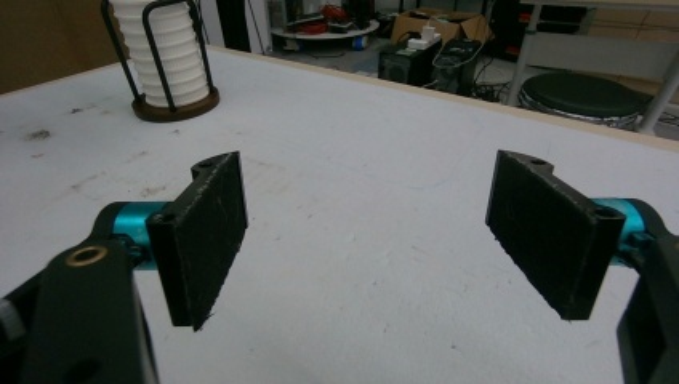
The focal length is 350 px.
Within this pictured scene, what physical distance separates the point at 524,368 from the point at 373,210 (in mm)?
145

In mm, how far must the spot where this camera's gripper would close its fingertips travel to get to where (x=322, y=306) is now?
119

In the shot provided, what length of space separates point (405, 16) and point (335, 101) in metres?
2.760

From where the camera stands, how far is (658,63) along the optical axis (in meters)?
1.420

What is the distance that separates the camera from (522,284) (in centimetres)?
22.2

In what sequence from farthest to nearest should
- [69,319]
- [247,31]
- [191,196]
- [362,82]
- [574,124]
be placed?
[247,31] > [362,82] > [574,124] > [191,196] > [69,319]

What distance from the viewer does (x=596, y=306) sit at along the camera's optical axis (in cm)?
20.8

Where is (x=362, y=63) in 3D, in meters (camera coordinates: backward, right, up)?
(-2.895, 0.193, 1.069)

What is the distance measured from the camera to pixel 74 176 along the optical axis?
329 mm

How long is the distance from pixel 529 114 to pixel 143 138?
0.450 m

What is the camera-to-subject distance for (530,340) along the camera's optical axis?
7.55 inches

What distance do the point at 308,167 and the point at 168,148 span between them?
157 mm

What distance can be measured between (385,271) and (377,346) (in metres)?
0.053

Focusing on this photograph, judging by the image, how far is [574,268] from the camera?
77 millimetres

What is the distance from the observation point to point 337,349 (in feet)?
0.621

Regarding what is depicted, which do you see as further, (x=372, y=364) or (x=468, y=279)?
(x=468, y=279)

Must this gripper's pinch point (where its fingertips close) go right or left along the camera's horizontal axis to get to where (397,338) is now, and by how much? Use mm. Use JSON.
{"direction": "right", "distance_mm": 24}

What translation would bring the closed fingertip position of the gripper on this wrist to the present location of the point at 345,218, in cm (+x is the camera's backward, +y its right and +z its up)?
(-16.2, -0.4, -1.5)

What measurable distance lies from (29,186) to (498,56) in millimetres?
2889

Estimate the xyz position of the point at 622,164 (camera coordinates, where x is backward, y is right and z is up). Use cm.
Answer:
(-33.0, 27.0, 2.6)

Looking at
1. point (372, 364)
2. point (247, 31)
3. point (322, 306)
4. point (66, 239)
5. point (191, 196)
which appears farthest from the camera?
point (247, 31)

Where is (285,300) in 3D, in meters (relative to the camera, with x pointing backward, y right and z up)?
(-0.215, -0.033, -0.067)

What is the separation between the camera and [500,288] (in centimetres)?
21.9

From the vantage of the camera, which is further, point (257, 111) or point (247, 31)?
point (247, 31)

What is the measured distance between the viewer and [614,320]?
0.200m

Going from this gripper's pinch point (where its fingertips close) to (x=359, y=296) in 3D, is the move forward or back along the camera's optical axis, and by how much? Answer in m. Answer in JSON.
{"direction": "forward", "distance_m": 0.104}

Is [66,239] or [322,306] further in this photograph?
[66,239]
